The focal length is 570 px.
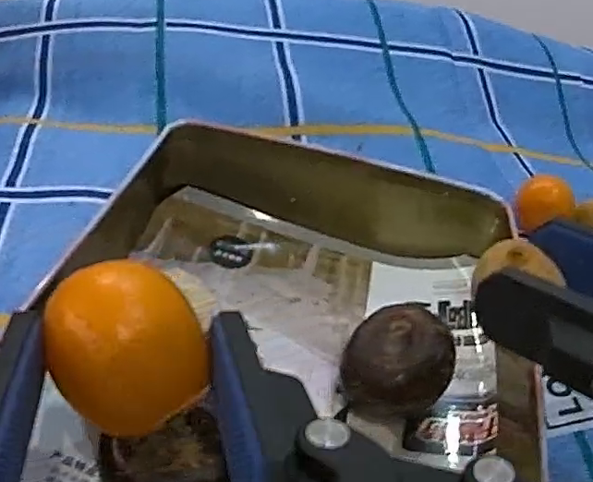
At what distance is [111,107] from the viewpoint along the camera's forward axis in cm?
32.2

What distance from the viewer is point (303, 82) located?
345mm

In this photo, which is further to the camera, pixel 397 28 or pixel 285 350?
pixel 397 28

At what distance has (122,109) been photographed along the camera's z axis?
32.2 centimetres

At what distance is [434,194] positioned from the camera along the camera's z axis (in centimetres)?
23.5

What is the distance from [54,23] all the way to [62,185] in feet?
0.47

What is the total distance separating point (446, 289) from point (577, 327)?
131 mm

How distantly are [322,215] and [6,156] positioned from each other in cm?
16.9

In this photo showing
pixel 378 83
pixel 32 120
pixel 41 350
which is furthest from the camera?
pixel 378 83

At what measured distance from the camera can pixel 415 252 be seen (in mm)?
257

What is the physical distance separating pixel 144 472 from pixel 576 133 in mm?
405

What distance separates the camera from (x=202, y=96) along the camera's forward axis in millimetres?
329

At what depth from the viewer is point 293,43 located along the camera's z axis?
361 millimetres

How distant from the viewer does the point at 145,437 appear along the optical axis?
5.42 inches

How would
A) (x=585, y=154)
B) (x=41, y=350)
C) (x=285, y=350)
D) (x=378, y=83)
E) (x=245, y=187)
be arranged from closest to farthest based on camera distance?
(x=41, y=350) → (x=285, y=350) → (x=245, y=187) → (x=378, y=83) → (x=585, y=154)

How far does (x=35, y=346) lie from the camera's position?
10.1cm

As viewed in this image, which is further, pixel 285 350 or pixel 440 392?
pixel 285 350

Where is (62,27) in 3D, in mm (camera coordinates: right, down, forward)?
(-150, -142, 329)

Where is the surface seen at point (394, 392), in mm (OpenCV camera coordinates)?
(34, 49, 178)

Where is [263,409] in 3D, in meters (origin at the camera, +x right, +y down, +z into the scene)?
(-0.004, 0.028, 0.092)

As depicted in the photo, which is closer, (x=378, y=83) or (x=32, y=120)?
(x=32, y=120)

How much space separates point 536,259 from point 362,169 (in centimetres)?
10.9

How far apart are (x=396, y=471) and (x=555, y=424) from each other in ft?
0.51
